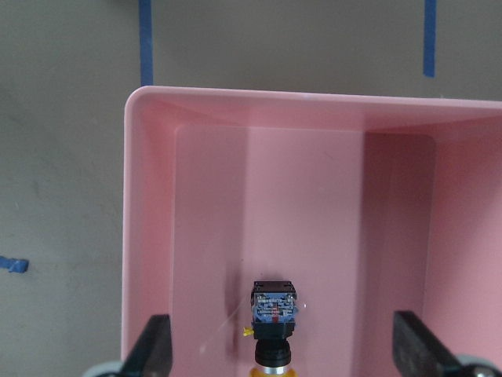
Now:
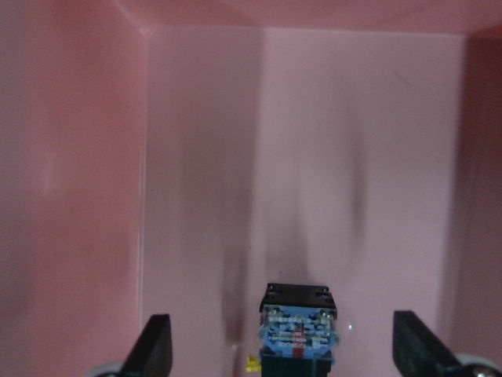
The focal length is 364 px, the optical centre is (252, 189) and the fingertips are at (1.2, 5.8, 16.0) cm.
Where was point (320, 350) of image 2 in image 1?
[287, 317]
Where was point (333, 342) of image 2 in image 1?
[295, 312]
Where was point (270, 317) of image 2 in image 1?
[258, 300]
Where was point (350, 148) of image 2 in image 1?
[300, 198]
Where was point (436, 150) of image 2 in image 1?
[350, 197]
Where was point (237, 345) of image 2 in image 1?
[235, 322]
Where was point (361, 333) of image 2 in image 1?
[311, 307]
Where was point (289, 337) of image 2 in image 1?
[269, 311]
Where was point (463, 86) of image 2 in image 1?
[363, 160]
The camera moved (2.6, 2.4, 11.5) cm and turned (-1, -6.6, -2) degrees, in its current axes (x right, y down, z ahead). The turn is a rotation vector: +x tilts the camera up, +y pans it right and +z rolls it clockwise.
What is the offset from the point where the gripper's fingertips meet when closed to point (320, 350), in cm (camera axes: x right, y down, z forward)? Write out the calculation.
Match in image 1: (287, 317)
Lens distortion: small
With the camera's turn undone = (287, 317) rotated by (1, 6.6, 2) degrees = (325, 314)
Parallax in y = 314 - 350 = -36 px
Pixels from centre = 314 - 189 = 125 px
Depth = (focal length × move down - pixels from centre × move ahead) / parallax = (364 × 2.4 - 125 × 11.5) / (-36) = (873.6 - 1437.5) / (-36) = -563.9 / (-36) = 15.7 cm
Right of the camera = (x - centre x) × depth / focal length = (320 - 252) × 15.7 / 364 = 2.9 cm
Down from the camera = (y - centre y) × depth / focal length = (350 - 189) × 15.7 / 364 = 6.9 cm
Offset = (right, down, depth) - fingertips = (2.9, 6.9, 15.7) - (1.2, 5.8, 16.0) = (1.7, 1.1, -0.3) cm
Would closing now pinch that exact spot? maybe
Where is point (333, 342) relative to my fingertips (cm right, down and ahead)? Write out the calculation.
Match in image 1: (295, 312)
Lens distortion: small
With the camera's turn undone = (295, 312) rotated by (1, 6.6, 2) degrees = (334, 309)
Parallax in y = 309 - 342 = -33 px
Pixels from centre = 309 - 189 = 120 px
Depth = (focal length × move down - pixels from centre × move ahead) / parallax = (364 × 2.4 - 120 × 11.5) / (-33) = (873.6 - 1380) / (-33) = -506.4 / (-33) = 15.3 cm
Right of the camera = (x - centre x) × depth / focal length = (333 - 252) × 15.3 / 364 = 3.4 cm
Down from the camera = (y - centre y) × depth / focal length = (342 - 189) × 15.3 / 364 = 6.4 cm
Offset = (right, down, depth) - fingertips = (3.4, 6.4, 15.3) - (1.2, 5.8, 16.0) = (2.2, 0.6, -0.7) cm
Would closing now pinch that exact spot? maybe
